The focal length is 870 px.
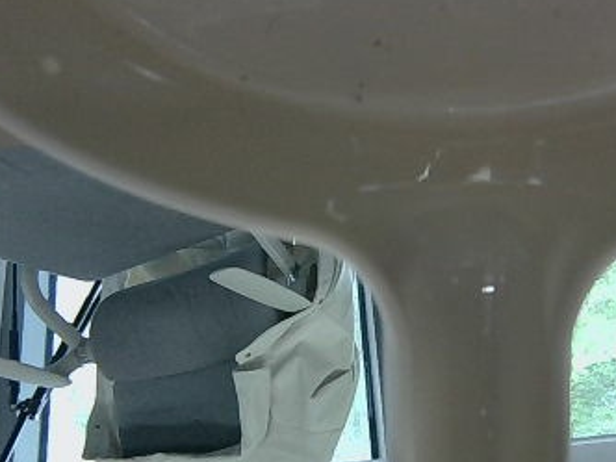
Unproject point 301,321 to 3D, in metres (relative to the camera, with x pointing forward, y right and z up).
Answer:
(1.376, -0.010, -0.144)

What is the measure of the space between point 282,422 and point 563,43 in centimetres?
125.8

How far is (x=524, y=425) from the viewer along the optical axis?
13.3 cm

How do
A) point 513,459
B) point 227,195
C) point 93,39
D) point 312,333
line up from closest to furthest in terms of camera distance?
1. point 513,459
2. point 227,195
3. point 93,39
4. point 312,333

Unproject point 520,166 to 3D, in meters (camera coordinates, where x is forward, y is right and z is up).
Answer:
(0.169, 0.042, 0.013)

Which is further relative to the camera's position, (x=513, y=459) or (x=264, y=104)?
(x=264, y=104)

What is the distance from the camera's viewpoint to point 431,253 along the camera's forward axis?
0.477ft

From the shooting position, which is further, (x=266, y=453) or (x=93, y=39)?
(x=266, y=453)

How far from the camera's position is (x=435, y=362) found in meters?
0.139

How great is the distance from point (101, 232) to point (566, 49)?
1366 millimetres

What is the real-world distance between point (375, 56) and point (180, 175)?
6.1cm

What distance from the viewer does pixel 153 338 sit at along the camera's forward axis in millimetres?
1570

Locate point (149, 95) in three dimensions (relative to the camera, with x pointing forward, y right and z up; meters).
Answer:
(0.179, -0.031, 0.026)

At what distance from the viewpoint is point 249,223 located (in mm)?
149

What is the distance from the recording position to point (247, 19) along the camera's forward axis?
0.194 metres

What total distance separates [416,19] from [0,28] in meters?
0.083

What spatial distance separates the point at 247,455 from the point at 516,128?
4.256ft

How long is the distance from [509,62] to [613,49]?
23 millimetres

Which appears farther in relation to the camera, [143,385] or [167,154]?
[143,385]

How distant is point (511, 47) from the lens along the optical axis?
0.630ft

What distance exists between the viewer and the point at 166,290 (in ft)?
5.171

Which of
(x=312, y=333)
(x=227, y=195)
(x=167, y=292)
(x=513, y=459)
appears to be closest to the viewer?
(x=513, y=459)

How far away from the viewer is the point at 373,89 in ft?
0.641
